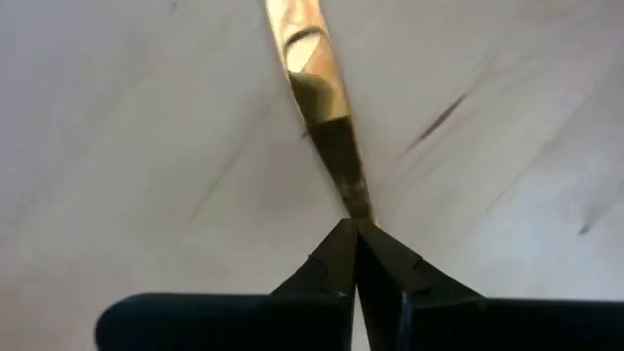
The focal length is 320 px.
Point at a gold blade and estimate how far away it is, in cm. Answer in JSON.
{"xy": [302, 37], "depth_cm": 11.1}
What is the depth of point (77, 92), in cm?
10.5
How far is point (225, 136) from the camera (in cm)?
11.5
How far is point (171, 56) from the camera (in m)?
0.107
